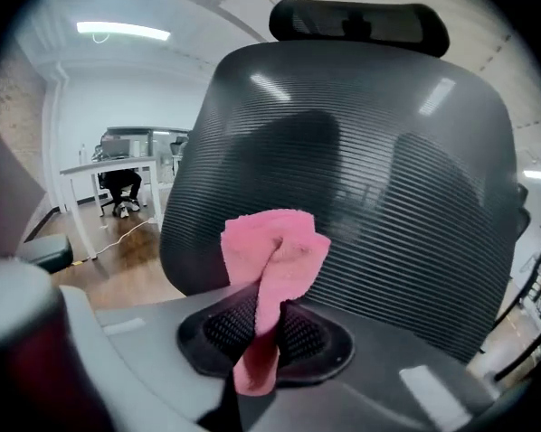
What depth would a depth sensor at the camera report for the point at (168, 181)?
266.6cm.

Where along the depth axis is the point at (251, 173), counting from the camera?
12.3cm.

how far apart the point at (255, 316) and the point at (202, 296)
4.8cm.

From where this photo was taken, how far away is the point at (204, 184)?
14.5cm.

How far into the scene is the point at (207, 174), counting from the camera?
14.5cm.

